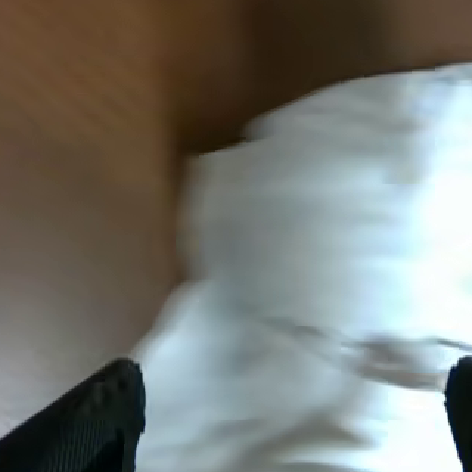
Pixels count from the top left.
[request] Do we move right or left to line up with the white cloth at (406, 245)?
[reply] Right.
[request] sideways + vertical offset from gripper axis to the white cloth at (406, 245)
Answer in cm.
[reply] Move 6.2cm right and 6.2cm down.
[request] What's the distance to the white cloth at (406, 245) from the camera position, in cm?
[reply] I'd estimate 27.0cm.
